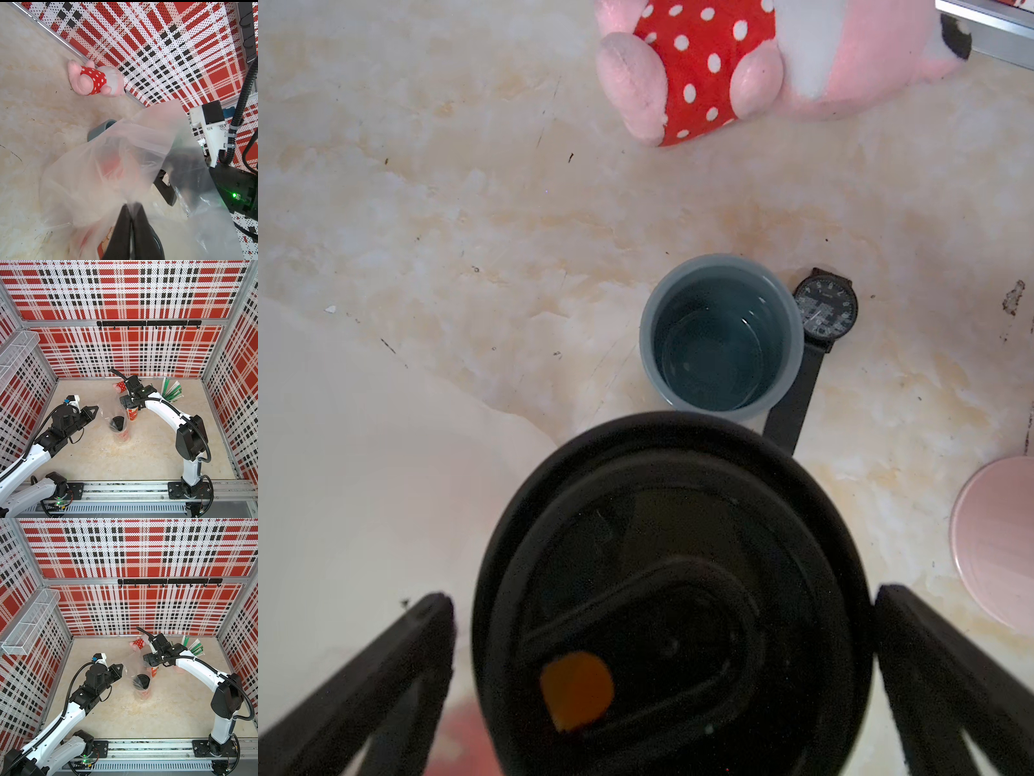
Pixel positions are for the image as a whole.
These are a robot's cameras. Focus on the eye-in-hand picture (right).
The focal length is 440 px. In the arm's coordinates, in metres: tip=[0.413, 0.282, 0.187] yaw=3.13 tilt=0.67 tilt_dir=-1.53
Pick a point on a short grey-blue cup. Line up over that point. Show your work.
Short grey-blue cup: at (720, 336)
Where the gripper would land: (672, 535)
Error right in the image ~ 0.029 m
Error up in the image ~ 0.110 m
Image right, in the arm's axes = (cos(yaw), sin(yaw)) = (cos(3.13), sin(3.13)) = (-1.000, 0.012)
Image up, in the arm's axes = (-sin(yaw), cos(yaw)) = (-0.012, -1.000)
Move = error right * image right + error up * image up = 0.029 * (-1.000, 0.012) + 0.110 * (-0.012, -1.000) = (-0.030, -0.110) m
Goal = tip + move = (0.413, 0.282) + (-0.030, -0.110) = (0.383, 0.172) m
Length of the move = sqrt((-0.030)**2 + (-0.110)**2) = 0.114 m
Lined up already (within 0.02 m)? 0.114 >= 0.02, so no
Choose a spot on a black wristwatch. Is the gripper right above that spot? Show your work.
Black wristwatch: at (826, 314)
Where the gripper would land: (672, 535)
Error right in the image ~ 0.095 m
Error up in the image ~ 0.124 m
Image right, in the arm's axes = (cos(yaw), sin(yaw)) = (cos(3.13), sin(3.13)) = (-1.000, 0.012)
Image up, in the arm's axes = (-sin(yaw), cos(yaw)) = (-0.012, -1.000)
Move = error right * image right + error up * image up = 0.095 * (-1.000, 0.012) + 0.124 * (-0.012, -1.000) = (-0.096, -0.123) m
Goal = tip + move = (0.413, 0.282) + (-0.096, -0.123) = (0.317, 0.159) m
Length of the move = sqrt((-0.096)**2 + (-0.123)**2) = 0.156 m
Lined up (within 0.02 m)? 0.156 >= 0.02, so no
